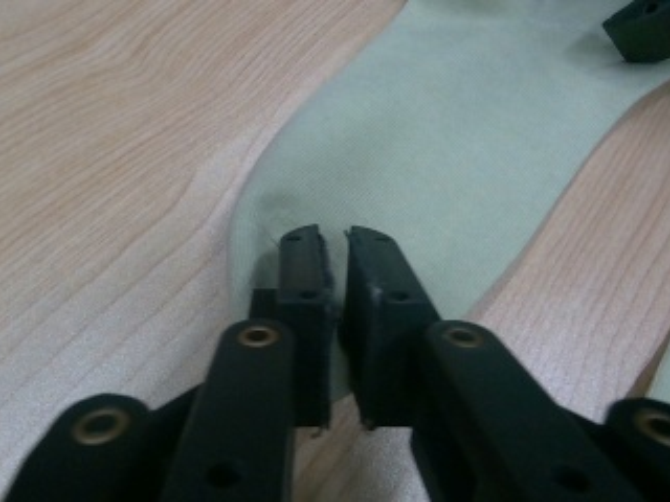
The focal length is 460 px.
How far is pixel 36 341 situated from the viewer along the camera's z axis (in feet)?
0.33

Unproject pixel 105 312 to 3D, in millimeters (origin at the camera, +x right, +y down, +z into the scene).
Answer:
(-57, 15, 107)

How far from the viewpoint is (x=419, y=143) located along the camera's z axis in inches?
4.81

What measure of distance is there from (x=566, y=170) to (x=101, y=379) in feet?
0.46

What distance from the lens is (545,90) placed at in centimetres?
15.0

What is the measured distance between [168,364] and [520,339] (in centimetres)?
8.6

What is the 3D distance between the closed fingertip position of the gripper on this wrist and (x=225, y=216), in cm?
3.3

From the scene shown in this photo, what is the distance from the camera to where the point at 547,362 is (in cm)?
11.5

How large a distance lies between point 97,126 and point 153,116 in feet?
0.06

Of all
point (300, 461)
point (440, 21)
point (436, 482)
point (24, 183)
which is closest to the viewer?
point (436, 482)

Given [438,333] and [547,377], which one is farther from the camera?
[547,377]

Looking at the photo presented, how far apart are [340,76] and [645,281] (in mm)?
104

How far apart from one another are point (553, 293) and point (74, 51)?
0.534 ft

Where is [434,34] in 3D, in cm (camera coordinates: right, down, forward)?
(3.3, -7.3, 15.6)

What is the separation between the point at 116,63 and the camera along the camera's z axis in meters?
0.14

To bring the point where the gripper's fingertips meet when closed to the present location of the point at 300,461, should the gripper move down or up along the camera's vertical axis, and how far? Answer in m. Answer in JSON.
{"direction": "down", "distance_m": 0.038}

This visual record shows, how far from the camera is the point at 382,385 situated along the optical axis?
78 mm

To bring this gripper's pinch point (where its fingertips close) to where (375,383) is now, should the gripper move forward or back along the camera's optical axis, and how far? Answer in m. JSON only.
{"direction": "back", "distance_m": 0.036}

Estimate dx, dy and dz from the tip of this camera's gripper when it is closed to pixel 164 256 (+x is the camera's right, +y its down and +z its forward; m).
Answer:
(-0.043, -0.006, 0.001)

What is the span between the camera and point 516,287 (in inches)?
4.81

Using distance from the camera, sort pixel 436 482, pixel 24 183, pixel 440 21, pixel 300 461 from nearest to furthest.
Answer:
pixel 436 482, pixel 300 461, pixel 24 183, pixel 440 21

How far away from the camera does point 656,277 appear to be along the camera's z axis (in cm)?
12.9

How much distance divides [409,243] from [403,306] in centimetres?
3.2

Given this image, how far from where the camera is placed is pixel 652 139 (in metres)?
0.15

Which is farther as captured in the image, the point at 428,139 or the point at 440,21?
the point at 440,21

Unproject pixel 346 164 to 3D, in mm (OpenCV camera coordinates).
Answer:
(3, -22, 115)

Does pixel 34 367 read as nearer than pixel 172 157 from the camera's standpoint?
Yes
